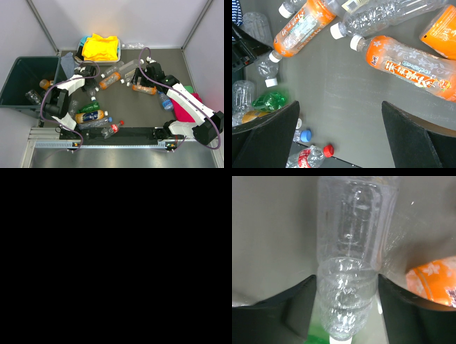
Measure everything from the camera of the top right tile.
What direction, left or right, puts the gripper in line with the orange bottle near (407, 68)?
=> right
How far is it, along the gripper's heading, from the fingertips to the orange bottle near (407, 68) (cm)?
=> about 9.0 cm
